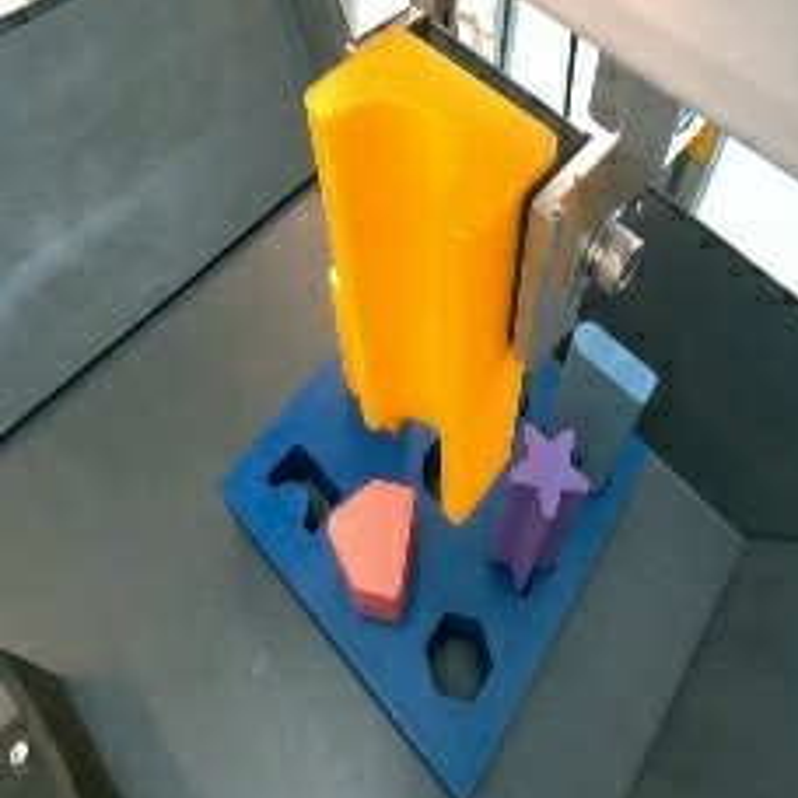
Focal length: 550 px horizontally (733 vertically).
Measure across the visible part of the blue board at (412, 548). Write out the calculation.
True size ~ 24.0 cm
Edges: (241, 458), (557, 624)
Apparent size = sqrt((557 - 241)**2 + (624 - 458)**2) = 357 px
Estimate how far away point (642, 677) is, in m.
0.394
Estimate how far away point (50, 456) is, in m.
0.451
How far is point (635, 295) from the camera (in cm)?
43.2
